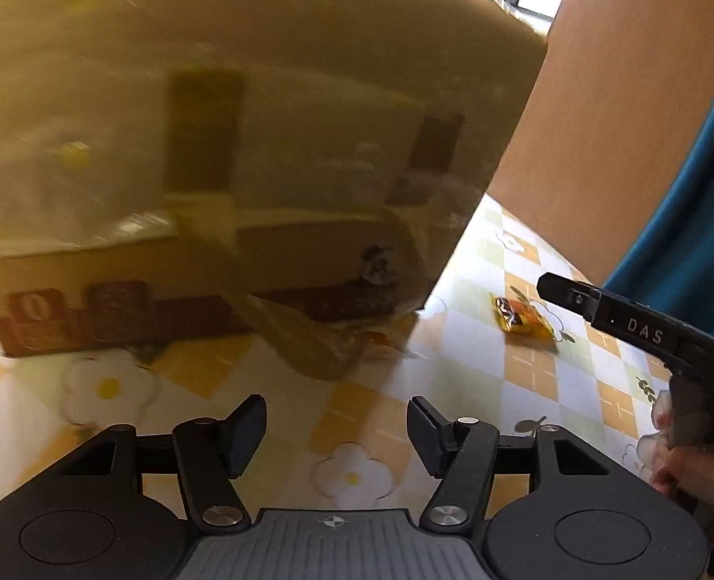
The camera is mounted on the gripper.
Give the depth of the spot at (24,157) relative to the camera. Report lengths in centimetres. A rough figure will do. Estimated at 9 cm.
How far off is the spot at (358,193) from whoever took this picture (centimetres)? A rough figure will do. Somewhere near 17 cm.
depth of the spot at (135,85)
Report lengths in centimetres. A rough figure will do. The depth is 9 cm.
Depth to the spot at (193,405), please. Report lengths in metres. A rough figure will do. Approximately 0.18 m.
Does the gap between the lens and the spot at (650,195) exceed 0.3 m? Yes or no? yes
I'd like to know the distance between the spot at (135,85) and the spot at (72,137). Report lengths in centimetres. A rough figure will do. They're about 3 cm apart.
